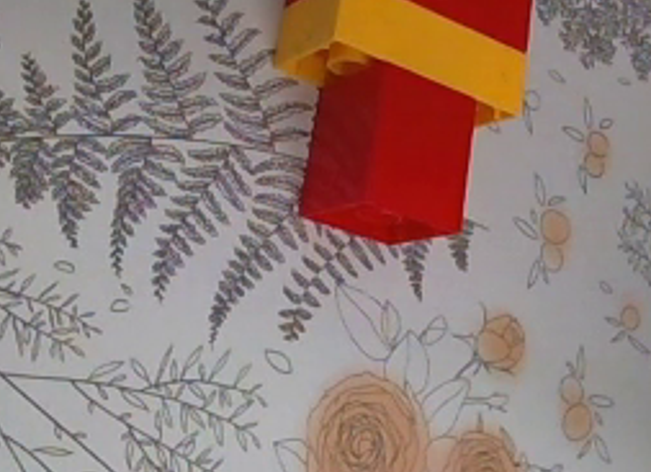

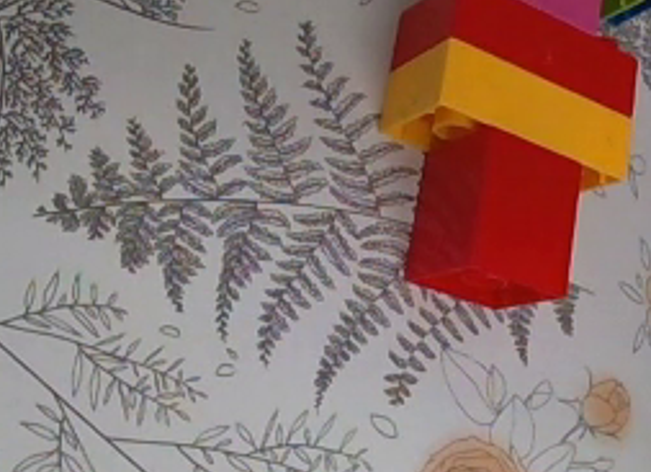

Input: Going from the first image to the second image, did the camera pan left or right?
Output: left
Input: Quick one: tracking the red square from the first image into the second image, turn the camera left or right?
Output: right
